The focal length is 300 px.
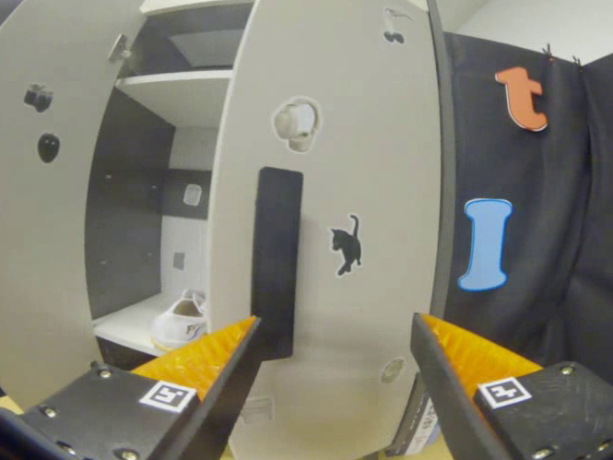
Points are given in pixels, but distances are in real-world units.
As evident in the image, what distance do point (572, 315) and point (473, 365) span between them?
111.0cm

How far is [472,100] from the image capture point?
2.517 ft

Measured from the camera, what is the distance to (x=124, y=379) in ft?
0.253

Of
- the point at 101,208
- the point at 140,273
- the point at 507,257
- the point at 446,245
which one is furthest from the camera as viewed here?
the point at 507,257

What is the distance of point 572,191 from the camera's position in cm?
68.7

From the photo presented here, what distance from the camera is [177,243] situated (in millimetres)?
673

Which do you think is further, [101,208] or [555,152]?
[555,152]

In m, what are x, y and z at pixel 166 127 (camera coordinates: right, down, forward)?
(-0.342, -0.264, 0.608)

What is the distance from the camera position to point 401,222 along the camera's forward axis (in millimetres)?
298

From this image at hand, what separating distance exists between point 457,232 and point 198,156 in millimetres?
753

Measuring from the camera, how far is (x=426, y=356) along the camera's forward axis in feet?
0.385

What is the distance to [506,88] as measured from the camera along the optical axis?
28.99 inches

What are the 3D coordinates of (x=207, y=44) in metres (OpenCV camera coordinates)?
(-0.231, -0.446, 0.496)

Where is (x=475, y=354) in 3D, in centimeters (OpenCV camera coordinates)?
(6.7, 6.2, 9.8)

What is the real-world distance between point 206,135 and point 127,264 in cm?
39.2

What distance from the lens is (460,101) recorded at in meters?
0.776

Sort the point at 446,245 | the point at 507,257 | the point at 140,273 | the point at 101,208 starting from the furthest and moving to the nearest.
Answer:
1. the point at 507,257
2. the point at 140,273
3. the point at 101,208
4. the point at 446,245

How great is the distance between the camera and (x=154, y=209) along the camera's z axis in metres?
0.628

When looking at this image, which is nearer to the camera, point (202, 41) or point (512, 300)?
point (202, 41)

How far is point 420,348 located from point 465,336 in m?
0.024

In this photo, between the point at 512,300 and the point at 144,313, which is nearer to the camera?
the point at 144,313

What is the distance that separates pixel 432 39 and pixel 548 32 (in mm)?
1539

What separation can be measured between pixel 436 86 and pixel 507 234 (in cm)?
66.7
